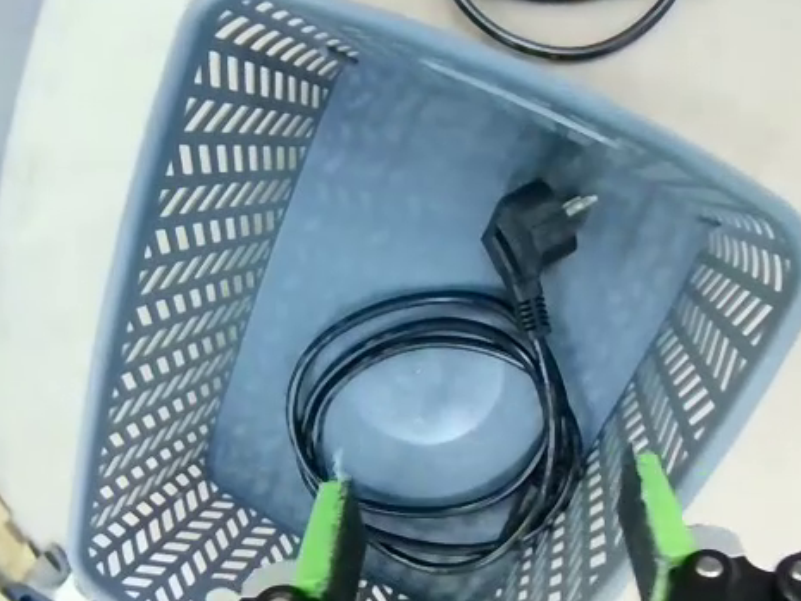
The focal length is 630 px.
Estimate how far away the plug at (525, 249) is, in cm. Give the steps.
True size ≈ 3.4 cm
Opposite edges: (483, 234), (556, 261)
Size in the image = √((556 − 483)² + (261 − 234)²) = 78 px
Distance = focal length × true size ÷ size in the image = 630 × 3.4 ÷ 78 = 27.5 cm
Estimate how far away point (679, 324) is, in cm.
25.1
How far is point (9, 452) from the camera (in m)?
1.997
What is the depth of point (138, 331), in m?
0.261
